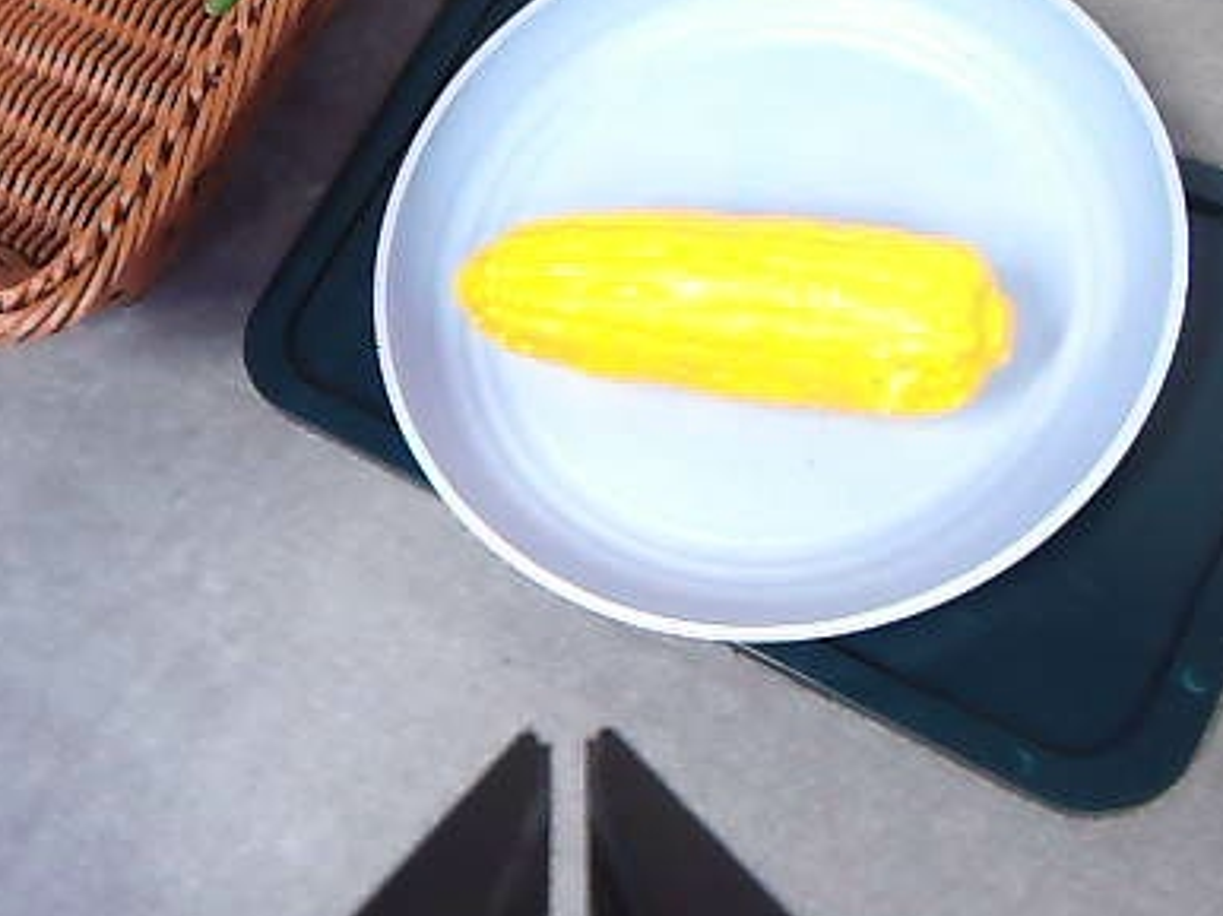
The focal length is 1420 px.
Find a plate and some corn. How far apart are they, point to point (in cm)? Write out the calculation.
Plate: at (863, 68), depth ≈ 38.9 cm
Corn: at (765, 309), depth ≈ 32.8 cm
Gap across the image ≈ 7.9 cm
Depth gap = 38.9 − 32.8 = 6.1 cm
Straight-line distance = √(gap across the image² + depth gap²) = √(7.9² + 6.1²) = 10.0 cm
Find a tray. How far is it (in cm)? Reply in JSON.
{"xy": [1075, 679], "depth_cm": 32.9}
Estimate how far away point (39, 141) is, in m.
0.439
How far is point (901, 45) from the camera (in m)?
0.385
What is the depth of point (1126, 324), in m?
0.338
